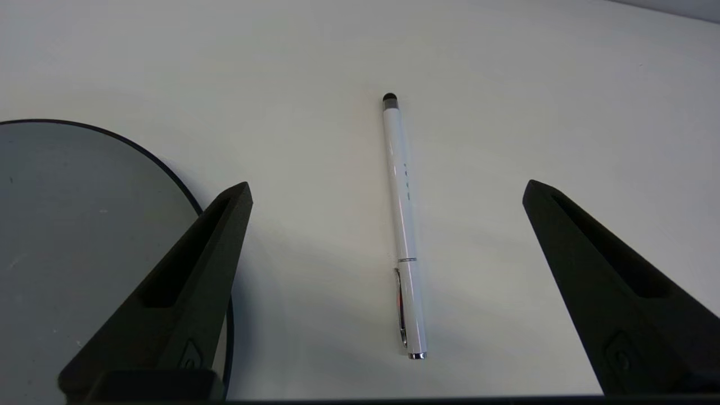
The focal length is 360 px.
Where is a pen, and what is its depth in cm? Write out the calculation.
Pixel: (406, 270)
Endpoints: (388, 93), (415, 358)
Size in the image = sqrt((415 - 388)**2 + (358 - 93)**2) = 266 px
Real size ~ 14.7 cm
Distance = focal length * real size / size in the image = 360 * 14.7 / 266 = 19.9 cm
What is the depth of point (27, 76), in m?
0.23
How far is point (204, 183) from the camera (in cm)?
20.9
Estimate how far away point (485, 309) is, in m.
0.19
